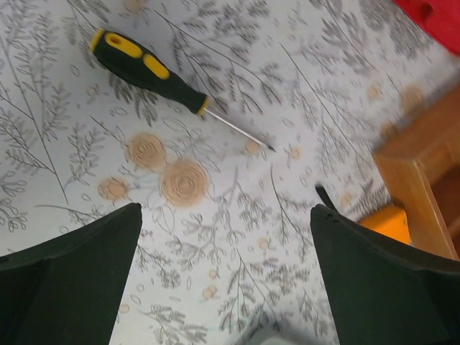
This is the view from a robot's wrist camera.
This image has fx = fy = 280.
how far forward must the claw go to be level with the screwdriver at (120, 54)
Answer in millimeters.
The screwdriver at (120, 54) is 91 millimeters ahead.
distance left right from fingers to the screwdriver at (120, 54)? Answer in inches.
Close to 3 inches to the left.
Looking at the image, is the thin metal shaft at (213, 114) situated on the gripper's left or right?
Left, I think.
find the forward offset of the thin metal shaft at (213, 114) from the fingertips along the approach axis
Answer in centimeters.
10 centimeters in the pointing direction.
